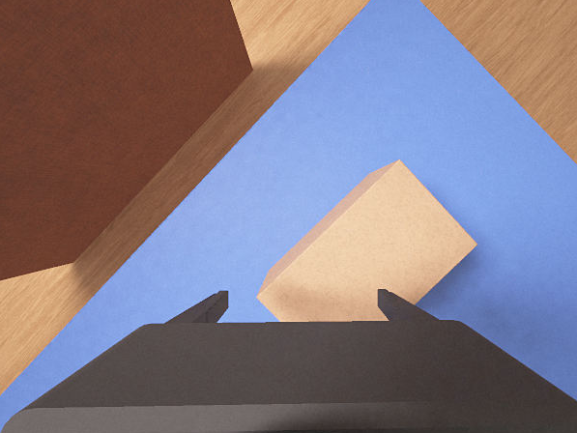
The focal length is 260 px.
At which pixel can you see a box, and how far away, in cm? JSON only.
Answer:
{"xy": [367, 252], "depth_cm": 18.2}

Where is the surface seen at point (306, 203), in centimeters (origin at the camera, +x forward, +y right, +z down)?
(26.4, 2.0, -1.3)

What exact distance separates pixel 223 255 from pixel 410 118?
0.231 meters

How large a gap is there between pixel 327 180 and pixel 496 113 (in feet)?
0.601

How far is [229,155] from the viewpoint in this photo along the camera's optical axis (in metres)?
0.265

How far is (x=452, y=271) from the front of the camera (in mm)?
260

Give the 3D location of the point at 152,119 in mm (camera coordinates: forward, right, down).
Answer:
(741, -359, -258)

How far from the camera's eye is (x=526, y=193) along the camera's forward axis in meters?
0.254

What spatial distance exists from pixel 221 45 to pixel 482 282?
2.619 feet

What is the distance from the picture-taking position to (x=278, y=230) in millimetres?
266

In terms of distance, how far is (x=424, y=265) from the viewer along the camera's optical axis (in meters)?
0.181

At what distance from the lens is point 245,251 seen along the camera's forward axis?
26.8 cm

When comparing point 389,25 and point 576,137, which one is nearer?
point 389,25

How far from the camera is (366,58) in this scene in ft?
0.841

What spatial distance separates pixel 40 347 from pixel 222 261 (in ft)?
3.905

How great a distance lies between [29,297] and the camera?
101.2 cm
